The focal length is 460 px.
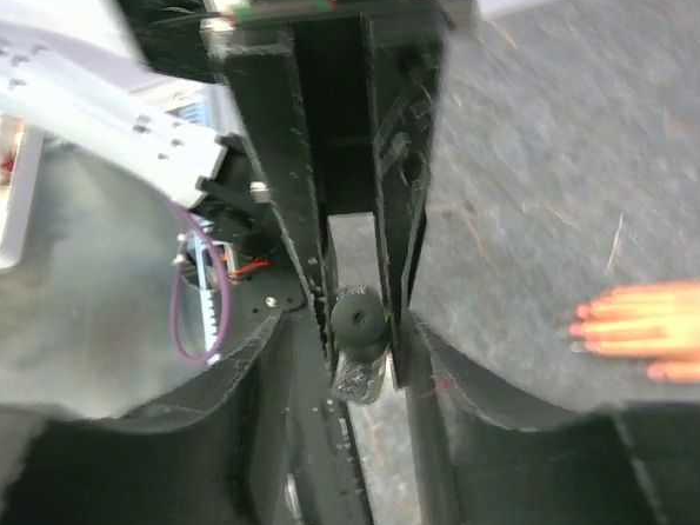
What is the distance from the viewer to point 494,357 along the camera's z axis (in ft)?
1.477

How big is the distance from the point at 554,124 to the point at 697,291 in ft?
0.795

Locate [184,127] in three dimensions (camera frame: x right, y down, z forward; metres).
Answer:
(-0.144, -0.117, 0.399)

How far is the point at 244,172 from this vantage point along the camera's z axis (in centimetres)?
42.4

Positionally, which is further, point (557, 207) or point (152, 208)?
point (152, 208)

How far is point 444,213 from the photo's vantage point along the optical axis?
0.523 m

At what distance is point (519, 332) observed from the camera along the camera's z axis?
45.5 cm

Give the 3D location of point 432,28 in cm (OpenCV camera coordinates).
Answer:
(2.3, -6.4, 12.5)

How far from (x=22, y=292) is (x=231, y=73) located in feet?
1.942

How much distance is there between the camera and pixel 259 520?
0.090m

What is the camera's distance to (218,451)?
6.4 centimetres

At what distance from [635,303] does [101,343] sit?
567mm

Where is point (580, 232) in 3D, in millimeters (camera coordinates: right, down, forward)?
(246, -32, 486)

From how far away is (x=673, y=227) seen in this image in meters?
0.471

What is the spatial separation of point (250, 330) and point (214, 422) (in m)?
0.441

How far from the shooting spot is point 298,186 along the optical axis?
0.148m

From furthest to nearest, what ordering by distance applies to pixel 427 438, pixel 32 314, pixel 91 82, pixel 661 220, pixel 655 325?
pixel 32 314 > pixel 661 220 > pixel 655 325 > pixel 91 82 > pixel 427 438

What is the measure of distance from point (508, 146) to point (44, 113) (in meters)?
0.467

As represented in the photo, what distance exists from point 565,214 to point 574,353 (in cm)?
15.2

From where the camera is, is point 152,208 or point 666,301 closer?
point 666,301

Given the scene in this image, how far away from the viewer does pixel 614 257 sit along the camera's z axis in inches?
18.48

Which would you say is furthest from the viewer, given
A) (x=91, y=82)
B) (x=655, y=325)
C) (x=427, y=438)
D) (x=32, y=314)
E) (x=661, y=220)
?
(x=32, y=314)

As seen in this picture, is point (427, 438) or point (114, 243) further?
point (114, 243)
